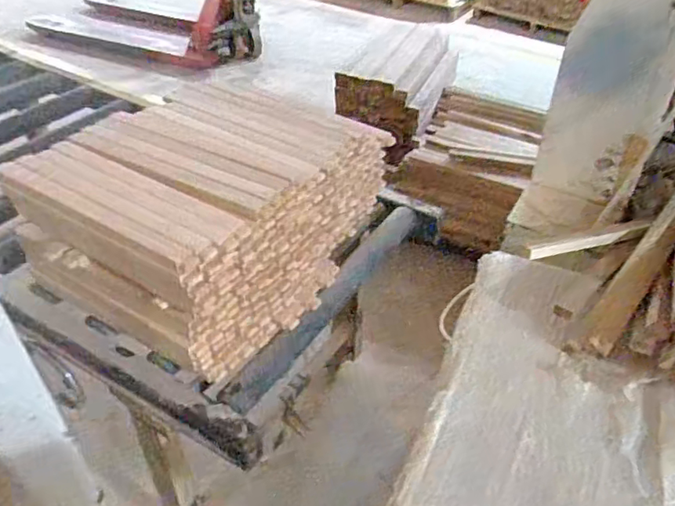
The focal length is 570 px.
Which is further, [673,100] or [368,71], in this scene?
[368,71]

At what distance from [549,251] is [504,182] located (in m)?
1.019

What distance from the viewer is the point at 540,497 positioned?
2.514 feet

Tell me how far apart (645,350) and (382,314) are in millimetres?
999

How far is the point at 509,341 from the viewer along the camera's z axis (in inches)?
35.93

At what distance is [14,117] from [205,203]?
4.569 ft

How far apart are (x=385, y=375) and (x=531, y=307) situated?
2.984 feet

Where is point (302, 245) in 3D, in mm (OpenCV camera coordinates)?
(-60, -13, 992)

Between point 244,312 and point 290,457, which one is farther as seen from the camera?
point 290,457

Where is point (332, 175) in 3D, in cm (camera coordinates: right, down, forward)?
(-0.9, -13.8, 102.2)

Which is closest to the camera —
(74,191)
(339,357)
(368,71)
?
(74,191)

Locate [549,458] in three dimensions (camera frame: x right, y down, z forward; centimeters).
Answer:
(30.4, 29.5, 80.6)

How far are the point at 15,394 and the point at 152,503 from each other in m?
1.233

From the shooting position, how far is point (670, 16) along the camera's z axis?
40.24 inches

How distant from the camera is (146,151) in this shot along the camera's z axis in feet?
3.514

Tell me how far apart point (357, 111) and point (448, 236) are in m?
0.649

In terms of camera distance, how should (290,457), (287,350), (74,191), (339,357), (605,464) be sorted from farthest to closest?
(339,357), (290,457), (287,350), (74,191), (605,464)

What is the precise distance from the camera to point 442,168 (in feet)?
7.943

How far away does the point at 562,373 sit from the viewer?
0.908 m

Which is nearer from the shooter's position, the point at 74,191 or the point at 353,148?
the point at 74,191

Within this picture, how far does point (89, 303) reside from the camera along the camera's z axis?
101.2cm

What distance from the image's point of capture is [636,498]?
2.462 ft

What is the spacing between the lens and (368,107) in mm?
2432
